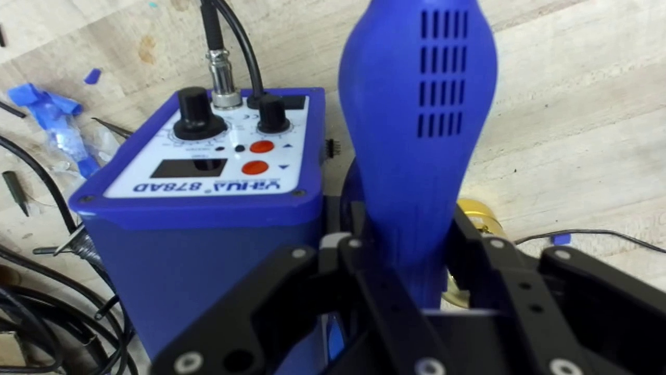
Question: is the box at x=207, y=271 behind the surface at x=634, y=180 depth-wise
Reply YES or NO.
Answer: NO

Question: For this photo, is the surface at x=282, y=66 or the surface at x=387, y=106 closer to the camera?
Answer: the surface at x=387, y=106

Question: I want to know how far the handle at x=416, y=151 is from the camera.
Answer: roughly 126mm

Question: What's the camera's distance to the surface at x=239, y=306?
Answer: roughly 95mm

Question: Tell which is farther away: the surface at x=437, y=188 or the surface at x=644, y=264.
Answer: the surface at x=644, y=264

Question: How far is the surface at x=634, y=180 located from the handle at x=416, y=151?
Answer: roughly 276mm

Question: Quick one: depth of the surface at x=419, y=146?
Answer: roughly 125mm

